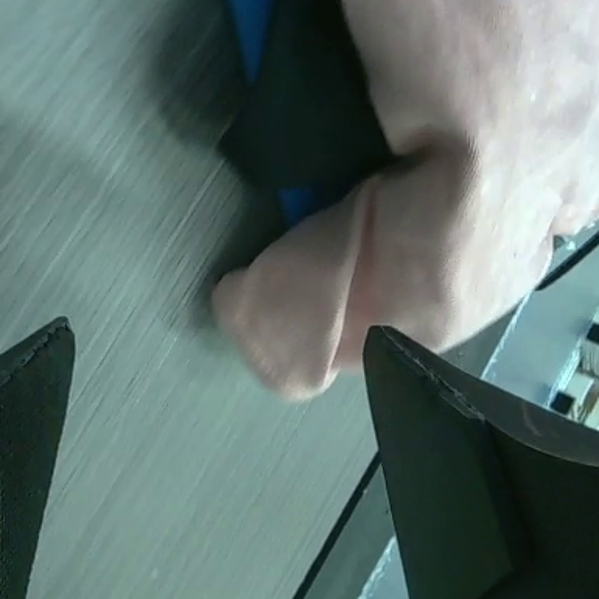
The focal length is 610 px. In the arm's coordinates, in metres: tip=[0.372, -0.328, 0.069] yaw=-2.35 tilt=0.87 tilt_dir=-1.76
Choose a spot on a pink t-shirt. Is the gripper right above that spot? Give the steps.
Pink t-shirt: pixel (517, 67)
Where the gripper would land: (101, 264)
Error right in the image ≈ 0.079 m
Error up in the image ≈ 0.058 m
Image right, in the arm's axes = (cos(yaw), sin(yaw)) = (cos(-2.35), sin(-2.35)) = (-0.703, -0.711)
Image up, in the arm's axes = (-sin(yaw), cos(yaw)) = (0.711, -0.703)
Move = error right * image right + error up * image up = 0.079 * (-0.703, -0.711) + 0.058 * (0.711, -0.703) = (-0.014, -0.097) m
Goal = tip + move = (0.372, -0.328) + (-0.014, -0.097) = (0.358, -0.425) m
Distance to move = sqrt((-0.014)^2 + (-0.097)^2) = 0.098 m
Lined up (within 0.02 m)? 0.098 >= 0.02, so no
